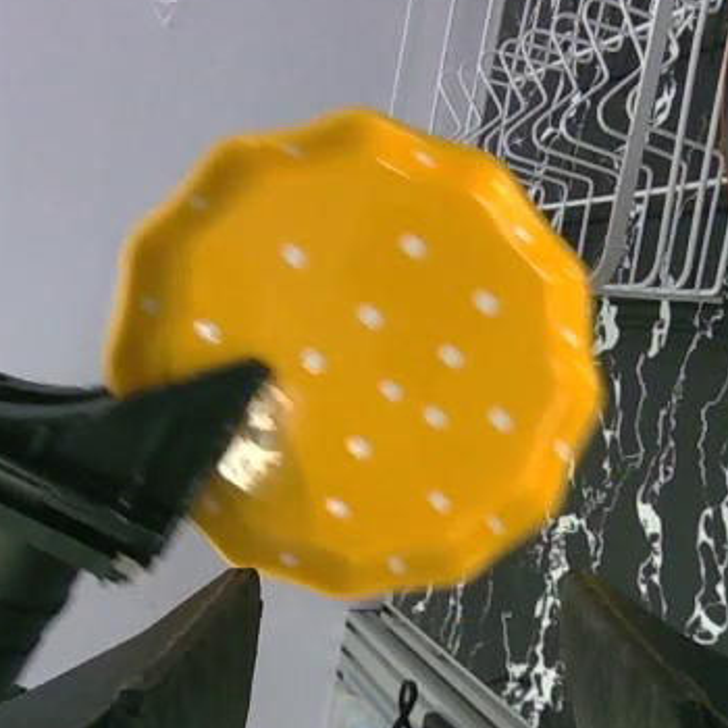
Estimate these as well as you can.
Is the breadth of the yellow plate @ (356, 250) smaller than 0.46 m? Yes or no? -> yes
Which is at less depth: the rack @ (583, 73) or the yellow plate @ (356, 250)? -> From the camera's viewpoint, the closer of the rack @ (583, 73) and the yellow plate @ (356, 250) is the yellow plate.
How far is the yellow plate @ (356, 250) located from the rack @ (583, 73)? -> The estimated distance from the rack @ (583, 73) to the yellow plate @ (356, 250) is 40.6 cm.
